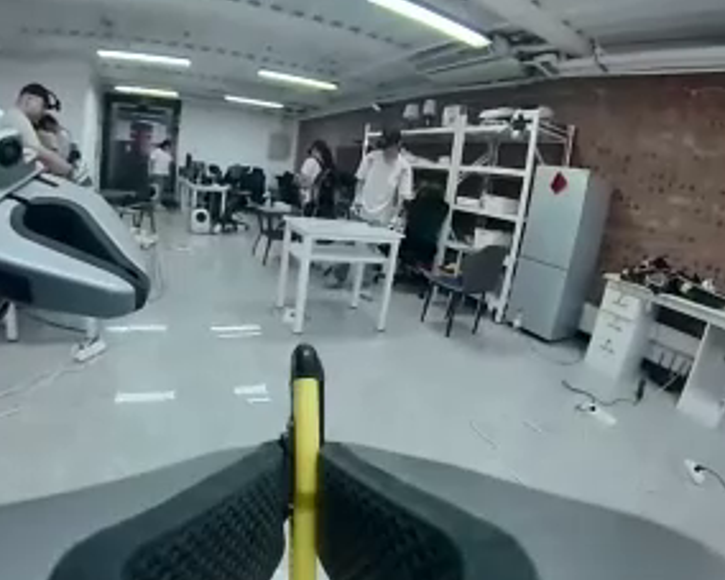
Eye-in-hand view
Given the surface at (583, 366) and the surface at (463, 139), return the one farther from the camera.
That's the surface at (463, 139).
What is the direct line distance between the surface at (629, 121) and the surface at (450, 389)?
I'd say 4.0m.
Which is closest to the camera between the surface at (450, 389) and the surface at (90, 106)?
I'd say the surface at (450, 389).
